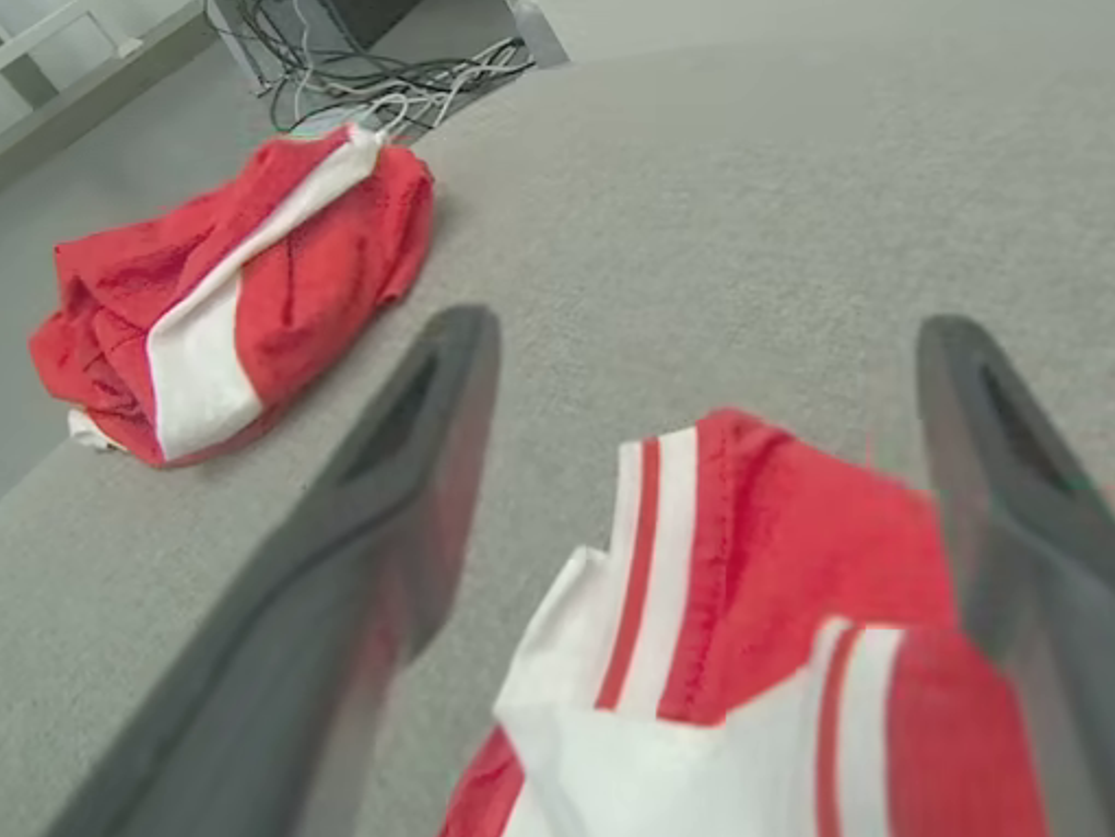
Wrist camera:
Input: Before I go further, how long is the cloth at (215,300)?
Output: 16.0 cm
